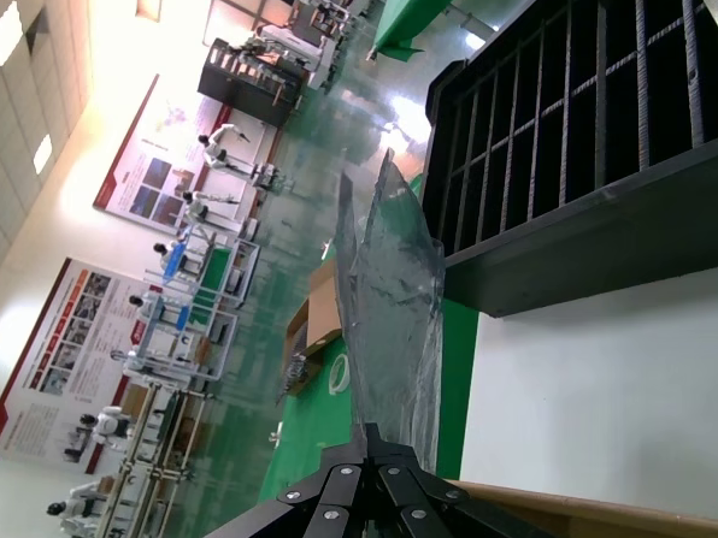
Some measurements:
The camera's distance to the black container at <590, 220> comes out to 0.40m.
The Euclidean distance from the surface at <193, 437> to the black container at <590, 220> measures 6.60m.
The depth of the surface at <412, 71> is 3.70m.
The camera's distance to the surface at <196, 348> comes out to 6.57m.
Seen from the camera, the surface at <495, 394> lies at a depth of 0.60m.
